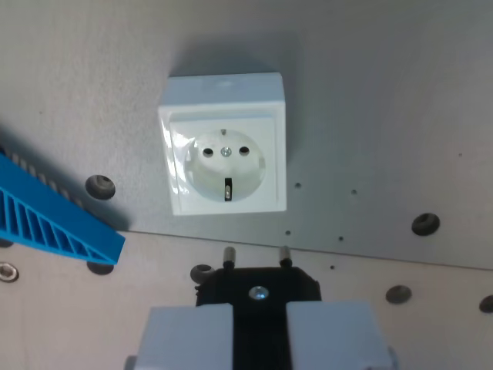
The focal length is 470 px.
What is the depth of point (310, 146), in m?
0.281
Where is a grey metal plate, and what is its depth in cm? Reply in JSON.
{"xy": [389, 90], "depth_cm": 26.5}
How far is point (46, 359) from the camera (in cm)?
36.8
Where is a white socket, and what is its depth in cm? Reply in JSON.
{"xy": [223, 122], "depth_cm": 22.2}
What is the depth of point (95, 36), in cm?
25.2
